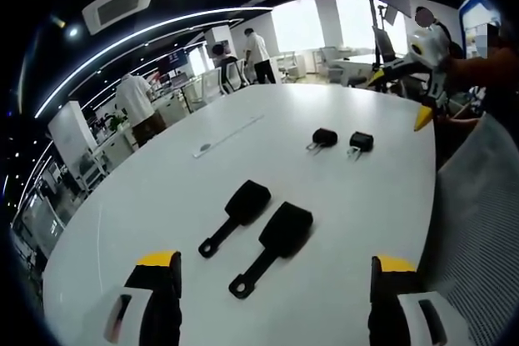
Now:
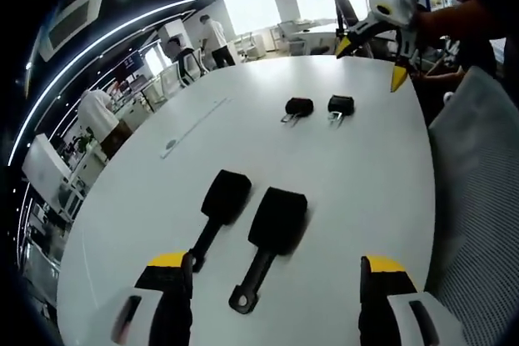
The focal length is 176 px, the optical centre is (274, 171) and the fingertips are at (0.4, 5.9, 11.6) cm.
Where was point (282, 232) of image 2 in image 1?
[287, 239]
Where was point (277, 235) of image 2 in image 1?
[283, 241]
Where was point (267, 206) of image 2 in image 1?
[279, 217]
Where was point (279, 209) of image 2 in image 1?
[288, 221]
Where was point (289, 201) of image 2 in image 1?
[298, 215]
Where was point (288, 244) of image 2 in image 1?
[290, 249]
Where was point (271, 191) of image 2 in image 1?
[286, 205]
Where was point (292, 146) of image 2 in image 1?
[312, 170]
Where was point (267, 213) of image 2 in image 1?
[278, 222]
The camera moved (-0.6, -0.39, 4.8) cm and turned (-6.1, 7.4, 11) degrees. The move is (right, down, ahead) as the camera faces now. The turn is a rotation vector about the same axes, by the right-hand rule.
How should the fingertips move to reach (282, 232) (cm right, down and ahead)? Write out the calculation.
Same point in image 1: (287, 239)
Lens distortion: small
Without the rotation = (287, 239) rotated by (6.1, -7.4, -11) degrees = (275, 217)
Shift in y = 217 - 232 = -15 px
Pixels from centre = 217 - 171 = 46 px
Depth = (focal length * move down - pixels from centre * move ahead) / shift = (176 * (-0.39) - 46 * 4.8) / (-15) = (-68.64 - 220.8) / (-15) = -289.44 / (-15) = 19.3 cm
Right of the camera ≈ 0.8 cm
Down from the camera ≈ 7.0 cm
From the fingertips = (right, down, depth) - fingertips = (0.8, 7.0, 19.3) - (0.4, 5.9, 11.6) = (0.4, 1.1, 7.7) cm
Is that point where the fingertips would close? no
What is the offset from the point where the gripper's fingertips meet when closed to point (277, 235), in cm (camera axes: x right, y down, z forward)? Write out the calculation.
Same point in image 1: (283, 241)
Lens distortion: small
Without the rotation = (283, 241) rotated by (6.1, -7.4, -11) degrees = (271, 219)
Shift in y = 219 - 235 = -16 px
Pixels from centre = 219 - 171 = 48 px
Depth = (focal length * move down - pixels from centre * move ahead) / shift = (176 * (-0.39) - 48 * 4.8) / (-16) = (-68.64 - 230.4) / (-16) = -299.04 / (-16) = 18.7 cm
Right of the camera ≈ 0.3 cm
Down from the camera ≈ 7.1 cm
From the fingertips = (right, down, depth) - fingertips = (0.3, 7.1, 18.7) - (0.4, 5.9, 11.6) = (-0.1, 1.2, 7.1) cm
Is that point where the fingertips would close? no
